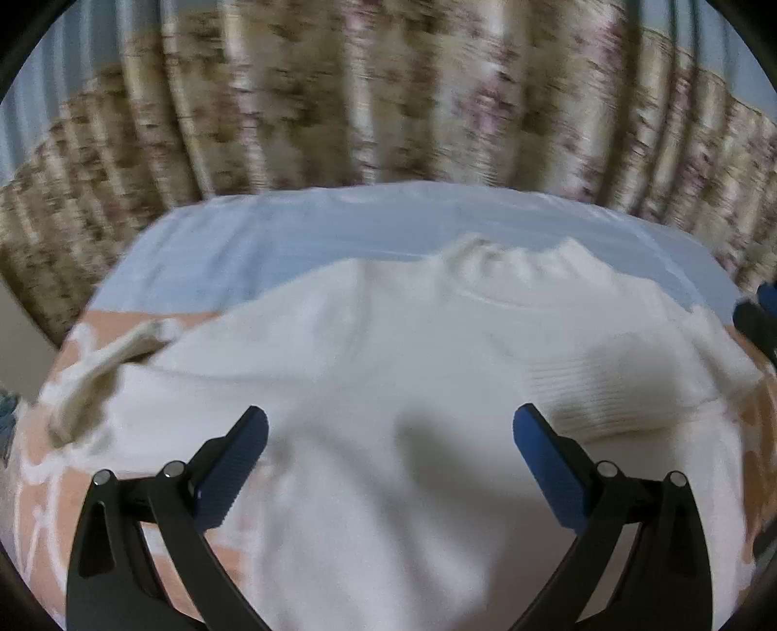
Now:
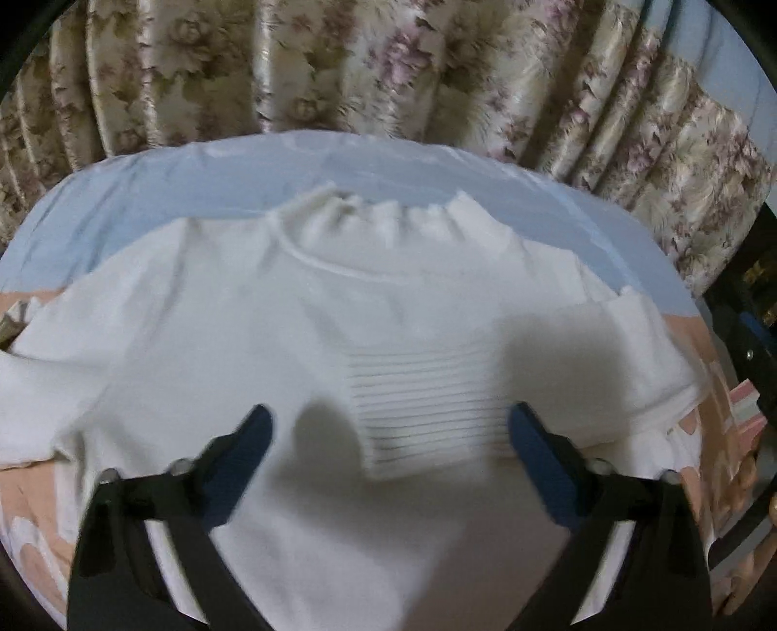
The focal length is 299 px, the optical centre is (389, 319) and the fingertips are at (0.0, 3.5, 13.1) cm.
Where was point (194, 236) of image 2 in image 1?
[368, 274]
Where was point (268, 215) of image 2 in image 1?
[428, 258]
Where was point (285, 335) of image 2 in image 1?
[470, 354]
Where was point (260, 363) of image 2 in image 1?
[453, 376]
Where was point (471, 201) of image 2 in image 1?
[577, 245]
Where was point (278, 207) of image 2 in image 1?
[439, 253]
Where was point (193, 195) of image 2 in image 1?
[343, 237]
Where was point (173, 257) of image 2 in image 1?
[352, 291]
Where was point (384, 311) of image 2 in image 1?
[536, 334]
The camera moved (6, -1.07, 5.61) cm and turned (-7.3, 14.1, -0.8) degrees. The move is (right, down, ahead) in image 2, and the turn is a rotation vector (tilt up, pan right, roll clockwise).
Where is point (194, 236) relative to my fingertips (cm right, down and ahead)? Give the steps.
In image 1: (368, 274)
Lens distortion: too large to triangulate
Estimated depth ≈ 16.9 cm
Right of the camera ≈ -13.4 cm
Down from the camera ≈ -5.7 cm
Offset = (right, down, depth) - fingertips = (-13.4, -5.7, 16.9) - (0.0, 3.5, 13.1) = (-13.4, -9.2, 3.8) cm
Is that point where the fingertips would close? no
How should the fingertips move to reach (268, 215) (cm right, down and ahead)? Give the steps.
In image 1: (428, 258)
Lens distortion: too large to triangulate
Estimated depth ≈ 19.1 cm
Right of the camera ≈ -8.6 cm
Down from the camera ≈ -7.4 cm
Offset = (right, down, depth) - fingertips = (-8.6, -7.4, 19.1) - (0.0, 3.5, 13.1) = (-8.6, -10.9, 6.0) cm
Is that point where the fingertips would close? no
